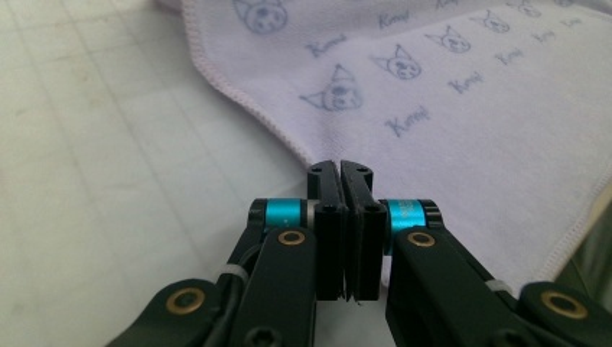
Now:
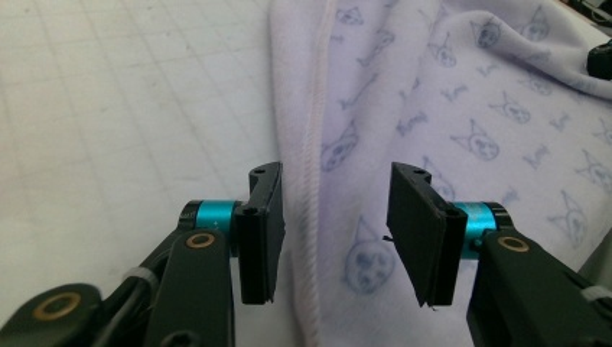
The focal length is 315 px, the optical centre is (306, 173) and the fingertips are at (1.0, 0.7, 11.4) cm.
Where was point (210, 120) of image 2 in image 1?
[150, 116]
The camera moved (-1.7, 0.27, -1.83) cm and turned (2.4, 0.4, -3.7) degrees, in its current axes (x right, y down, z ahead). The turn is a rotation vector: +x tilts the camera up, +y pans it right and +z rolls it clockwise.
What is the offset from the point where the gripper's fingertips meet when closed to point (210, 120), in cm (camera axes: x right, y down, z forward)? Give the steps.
Match in image 1: (150, 116)
Lens distortion: small
With the camera's turn undone = (150, 116) rotated by (-2.4, -0.4, 3.7) degrees = (152, 119)
Parallax in x = 152 - 210 = -58 px
Pixels from centre = 152 - 306 = -154 px
Depth = (focal length · move right - pixels from centre · move ahead) / parallax = (315 · (-1.7) - (-154) · (-1.83)) / (-58) = (-535.5 - 281.82) / (-58) = -817.32 / (-58) = 14.1 cm
Right of the camera = (x - centre x) · depth / focal length = (210 - 306) · 14.1 / 315 = -4.3 cm
Down from the camera = (y - centre y) · depth / focal length = (120 - 173) · 14.1 / 315 = -2.4 cm
Offset = (right, down, depth) - fingertips = (-4.3, -2.4, 14.1) - (1.0, 0.7, 11.4) = (-5.3, -3.1, 2.7) cm
If I closed now, would that point be between the fingertips? no
